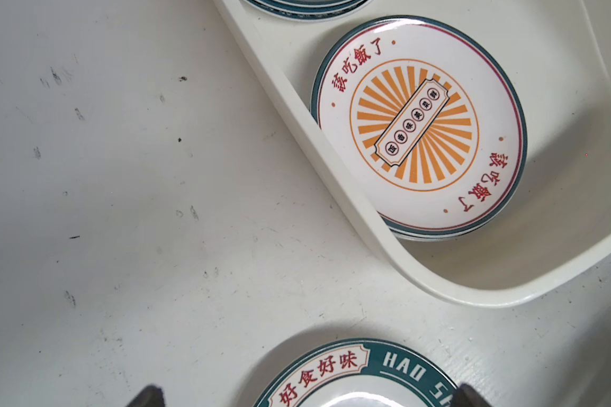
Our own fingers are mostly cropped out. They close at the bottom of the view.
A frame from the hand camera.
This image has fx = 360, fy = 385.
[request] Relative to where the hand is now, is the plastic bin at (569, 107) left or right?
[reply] right
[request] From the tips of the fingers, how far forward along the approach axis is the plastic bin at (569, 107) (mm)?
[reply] 284 millimeters
